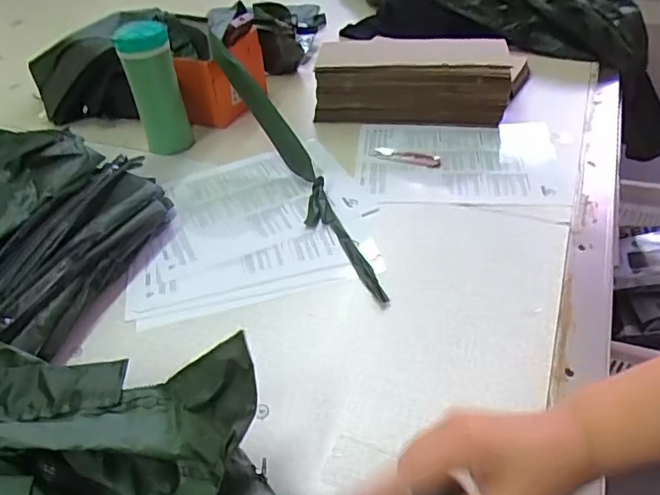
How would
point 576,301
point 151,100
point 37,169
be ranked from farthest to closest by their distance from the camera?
point 151,100 → point 37,169 → point 576,301

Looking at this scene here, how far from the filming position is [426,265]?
2.082ft

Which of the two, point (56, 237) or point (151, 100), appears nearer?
point (56, 237)

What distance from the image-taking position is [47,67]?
0.949 metres

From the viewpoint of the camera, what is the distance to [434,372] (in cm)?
52.7

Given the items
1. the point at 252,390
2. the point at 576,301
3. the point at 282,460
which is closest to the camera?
the point at 252,390

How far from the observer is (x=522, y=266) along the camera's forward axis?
631 mm

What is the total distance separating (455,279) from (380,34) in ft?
2.142

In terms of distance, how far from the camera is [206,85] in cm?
84.8

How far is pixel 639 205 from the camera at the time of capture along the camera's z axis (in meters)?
1.522

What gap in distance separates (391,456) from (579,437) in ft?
0.611

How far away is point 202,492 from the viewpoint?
1.365ft

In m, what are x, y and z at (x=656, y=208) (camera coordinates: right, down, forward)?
(0.912, -0.109, 1.519)

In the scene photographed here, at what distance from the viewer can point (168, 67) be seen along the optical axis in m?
0.767

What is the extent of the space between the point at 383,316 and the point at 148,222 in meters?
0.305

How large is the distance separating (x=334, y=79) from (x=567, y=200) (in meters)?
0.389

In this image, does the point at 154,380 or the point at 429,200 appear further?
the point at 429,200

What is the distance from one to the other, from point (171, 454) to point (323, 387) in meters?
0.159

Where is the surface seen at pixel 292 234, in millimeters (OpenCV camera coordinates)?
(-48, -16, 685)

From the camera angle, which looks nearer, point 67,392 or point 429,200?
point 67,392

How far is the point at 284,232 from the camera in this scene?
0.689 m

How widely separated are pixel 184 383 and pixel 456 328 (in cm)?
27.8

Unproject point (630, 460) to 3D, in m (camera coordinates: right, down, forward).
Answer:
(0.173, 0.122, 0.313)
